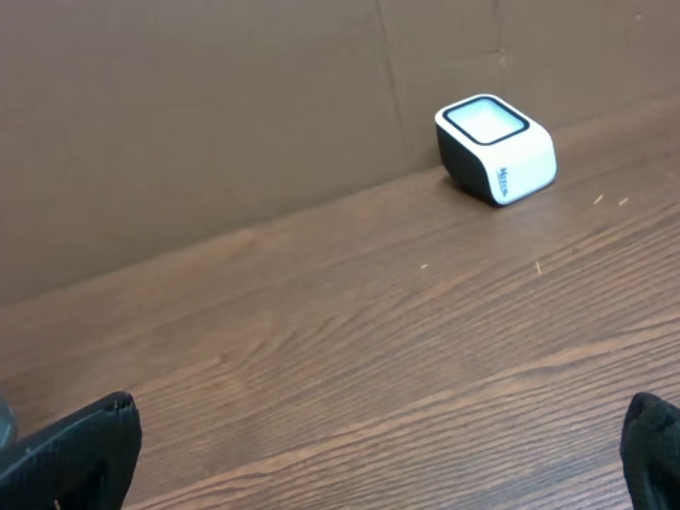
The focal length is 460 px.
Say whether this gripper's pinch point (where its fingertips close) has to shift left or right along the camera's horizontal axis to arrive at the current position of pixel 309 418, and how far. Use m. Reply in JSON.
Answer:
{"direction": "left", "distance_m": 0.027}

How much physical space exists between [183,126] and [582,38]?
527mm

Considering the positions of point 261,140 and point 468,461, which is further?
point 261,140

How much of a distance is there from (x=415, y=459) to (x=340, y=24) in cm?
48.3

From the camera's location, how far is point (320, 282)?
0.464 m

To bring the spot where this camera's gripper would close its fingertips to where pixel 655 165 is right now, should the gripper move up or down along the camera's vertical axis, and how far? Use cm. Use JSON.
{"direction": "up", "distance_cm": 13.2}

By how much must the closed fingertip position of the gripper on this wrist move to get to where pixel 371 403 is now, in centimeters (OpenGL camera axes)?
(1.6, -6.8, -22.0)

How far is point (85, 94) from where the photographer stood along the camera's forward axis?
0.554 meters

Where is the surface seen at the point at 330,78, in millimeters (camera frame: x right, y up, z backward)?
(-10, 219, -573)

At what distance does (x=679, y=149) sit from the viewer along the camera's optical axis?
488mm

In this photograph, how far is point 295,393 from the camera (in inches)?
13.57

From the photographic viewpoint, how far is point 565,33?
0.574 metres

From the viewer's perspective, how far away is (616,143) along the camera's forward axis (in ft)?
1.774

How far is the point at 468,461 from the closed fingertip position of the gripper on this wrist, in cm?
19.7

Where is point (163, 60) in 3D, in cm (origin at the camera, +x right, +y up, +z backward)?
(-20.3, 22.5, -54.5)

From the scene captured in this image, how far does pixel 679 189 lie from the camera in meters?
0.423

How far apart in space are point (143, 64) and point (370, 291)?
37.7cm

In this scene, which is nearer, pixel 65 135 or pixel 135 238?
pixel 65 135

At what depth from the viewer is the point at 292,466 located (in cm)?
29.2

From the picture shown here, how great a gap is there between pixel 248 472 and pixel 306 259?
255 millimetres

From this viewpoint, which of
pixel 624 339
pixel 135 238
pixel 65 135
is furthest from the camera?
pixel 135 238

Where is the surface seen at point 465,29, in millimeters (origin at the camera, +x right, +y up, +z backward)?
(156, 281, -560)

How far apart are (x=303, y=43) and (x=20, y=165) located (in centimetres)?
37.4

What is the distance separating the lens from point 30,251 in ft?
2.085

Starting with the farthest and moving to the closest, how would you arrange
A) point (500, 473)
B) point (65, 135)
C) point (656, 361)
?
point (65, 135), point (656, 361), point (500, 473)

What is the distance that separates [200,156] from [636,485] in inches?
23.42

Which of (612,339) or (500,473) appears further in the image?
(612,339)
